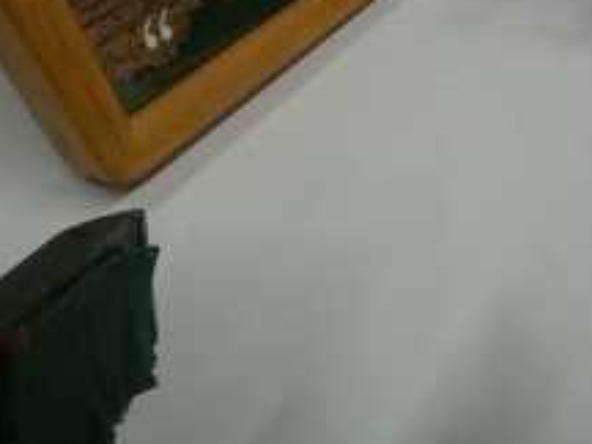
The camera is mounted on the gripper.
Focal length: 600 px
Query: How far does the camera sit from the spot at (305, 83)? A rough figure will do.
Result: 8 in
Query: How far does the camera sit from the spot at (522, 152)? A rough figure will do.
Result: 7 in
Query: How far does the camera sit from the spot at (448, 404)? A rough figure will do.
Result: 5 in
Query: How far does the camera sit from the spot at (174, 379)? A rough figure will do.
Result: 5 in
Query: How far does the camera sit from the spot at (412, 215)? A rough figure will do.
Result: 7 in
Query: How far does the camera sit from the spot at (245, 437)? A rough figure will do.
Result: 5 in
